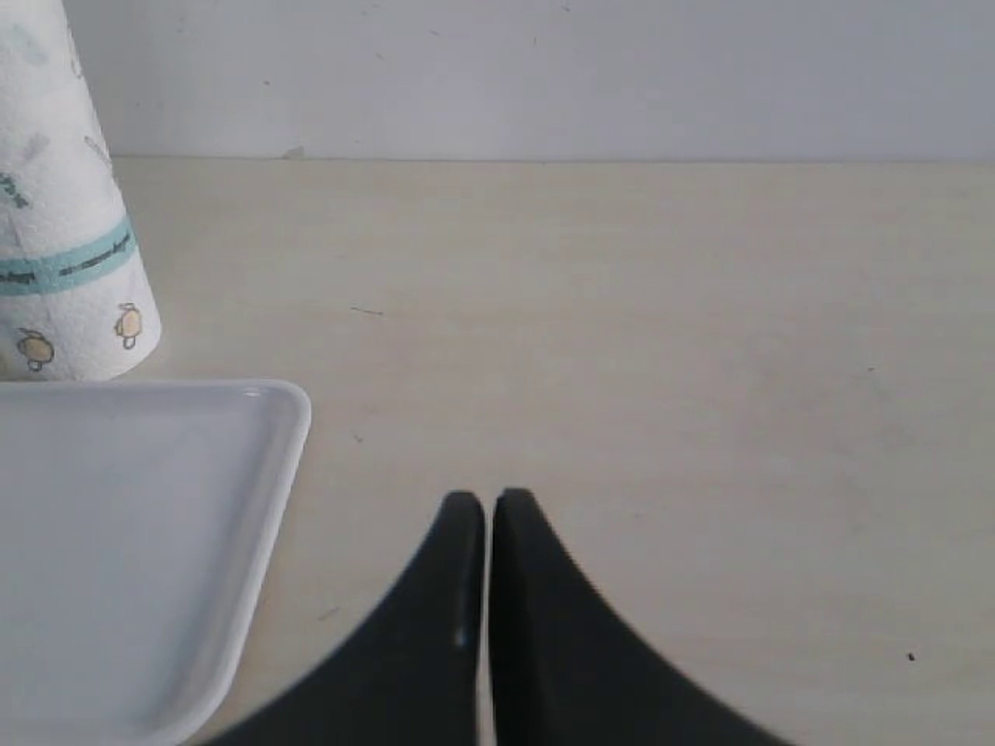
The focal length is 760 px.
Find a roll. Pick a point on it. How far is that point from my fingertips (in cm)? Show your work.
Where the fingertips would meet: pixel (491, 545), depth ≈ 12.0 cm
Roll: pixel (78, 306), depth ≈ 39.7 cm
Forward = object depth - fingertip depth = 39.7 - 12.0 = 27.7 cm
Right of the fingertips ≈ -21.3 cm
Down from the fingertips ≈ -5.0 cm
Total distance = sqrt(forward^2 + right^2 + down^2) = sqrt(27.7^2 + (-21.3)^2 + (-5.0)^2) = 35.3 cm
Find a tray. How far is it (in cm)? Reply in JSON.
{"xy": [143, 490], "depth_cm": 35.7}
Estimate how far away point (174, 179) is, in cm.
64.4
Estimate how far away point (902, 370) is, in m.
0.42
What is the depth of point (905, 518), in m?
0.34
